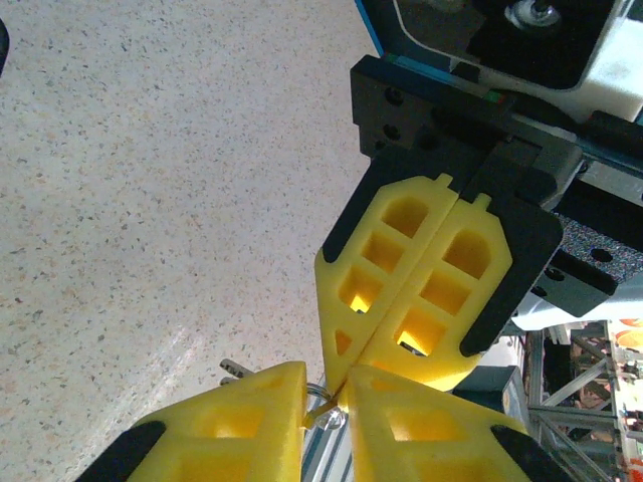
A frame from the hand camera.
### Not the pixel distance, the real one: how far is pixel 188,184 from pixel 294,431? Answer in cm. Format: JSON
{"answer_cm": 26.4}

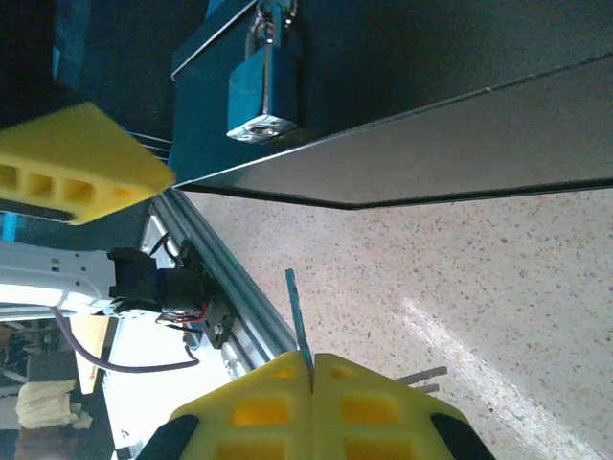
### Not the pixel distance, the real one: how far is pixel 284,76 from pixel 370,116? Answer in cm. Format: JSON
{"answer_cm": 3.9}

